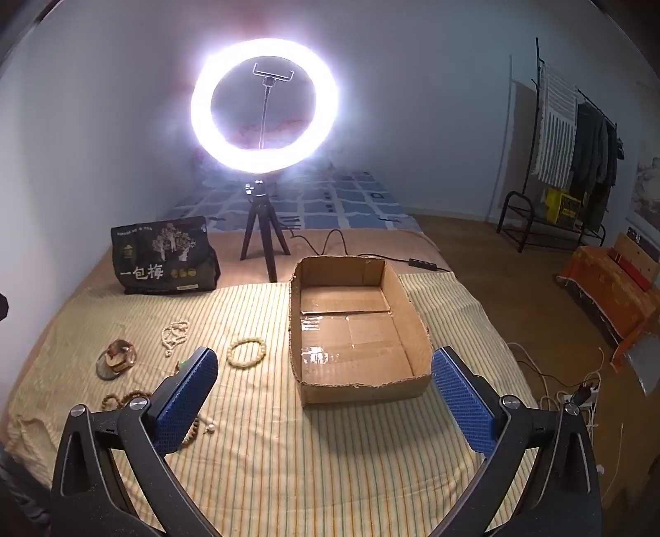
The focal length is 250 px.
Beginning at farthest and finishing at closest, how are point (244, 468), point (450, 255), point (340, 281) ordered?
point (450, 255), point (340, 281), point (244, 468)

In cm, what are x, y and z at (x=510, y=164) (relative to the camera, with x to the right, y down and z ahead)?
(154.5, -92.1, 155.2)

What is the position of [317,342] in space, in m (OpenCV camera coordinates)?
(-0.011, 0.100, 0.368)

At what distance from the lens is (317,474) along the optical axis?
0.21 meters

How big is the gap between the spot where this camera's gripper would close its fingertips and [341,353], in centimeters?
23.5

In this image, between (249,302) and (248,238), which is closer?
(249,302)

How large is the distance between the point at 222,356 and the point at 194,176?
113.3cm

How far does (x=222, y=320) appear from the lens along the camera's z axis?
0.40 metres

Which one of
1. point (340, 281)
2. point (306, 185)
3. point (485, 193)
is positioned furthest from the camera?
point (485, 193)

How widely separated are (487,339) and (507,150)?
198.9 cm

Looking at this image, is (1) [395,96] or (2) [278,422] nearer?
(2) [278,422]

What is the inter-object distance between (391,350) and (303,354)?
0.13 metres

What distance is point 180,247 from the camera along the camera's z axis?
427mm

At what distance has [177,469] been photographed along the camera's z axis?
0.624ft

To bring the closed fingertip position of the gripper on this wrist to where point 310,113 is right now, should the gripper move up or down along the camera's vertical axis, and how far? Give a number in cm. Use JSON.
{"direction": "up", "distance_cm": 32.8}

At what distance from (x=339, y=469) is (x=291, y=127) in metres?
0.52

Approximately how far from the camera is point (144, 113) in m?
0.62

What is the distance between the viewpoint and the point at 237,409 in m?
0.27

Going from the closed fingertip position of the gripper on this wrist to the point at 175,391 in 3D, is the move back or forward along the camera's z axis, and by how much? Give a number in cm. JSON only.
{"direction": "back", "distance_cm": 5.8}

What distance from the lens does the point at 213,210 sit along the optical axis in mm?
880

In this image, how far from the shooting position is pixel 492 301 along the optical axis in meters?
0.98

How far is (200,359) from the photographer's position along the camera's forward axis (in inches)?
3.58

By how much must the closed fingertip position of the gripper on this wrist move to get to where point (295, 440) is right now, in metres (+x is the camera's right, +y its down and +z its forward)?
(-0.035, 0.153, 0.116)

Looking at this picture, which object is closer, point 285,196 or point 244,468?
point 244,468

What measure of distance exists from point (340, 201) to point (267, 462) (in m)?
0.93

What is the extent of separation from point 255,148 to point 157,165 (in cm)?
72.1

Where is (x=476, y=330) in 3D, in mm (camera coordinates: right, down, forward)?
(275, 101, 394)
